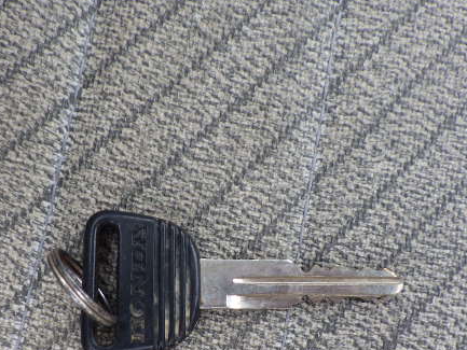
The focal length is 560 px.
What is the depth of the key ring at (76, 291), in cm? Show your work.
Edge pixels: (51, 251), (110, 326)
True size ≈ 2.0 cm
Apparent size = √((110 - 51)² + (326 - 251)²) = 95 px
Depth = focal length · true size / apparent size = 560 · 2.0 / 95 = 11.8 cm
